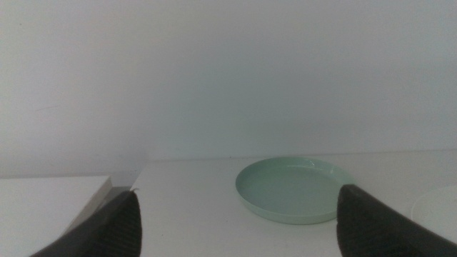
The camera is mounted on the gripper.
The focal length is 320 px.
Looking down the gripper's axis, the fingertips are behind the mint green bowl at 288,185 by 35.4 cm.
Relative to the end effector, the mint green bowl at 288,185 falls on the right.
